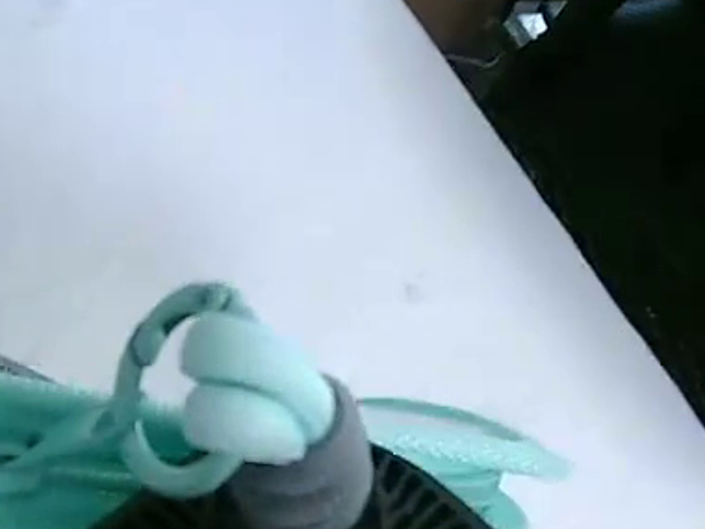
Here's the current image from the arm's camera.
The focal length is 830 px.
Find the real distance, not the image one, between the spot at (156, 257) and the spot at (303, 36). 5.8 in
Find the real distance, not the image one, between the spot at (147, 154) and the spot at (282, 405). 11.1 in
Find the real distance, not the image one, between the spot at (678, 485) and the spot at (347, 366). 7.5 in
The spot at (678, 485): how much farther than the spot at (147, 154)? 2.5 in
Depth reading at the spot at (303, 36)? 16.8 in
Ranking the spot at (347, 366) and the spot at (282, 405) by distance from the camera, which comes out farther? The spot at (347, 366)
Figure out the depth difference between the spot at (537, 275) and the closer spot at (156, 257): 3.5 in
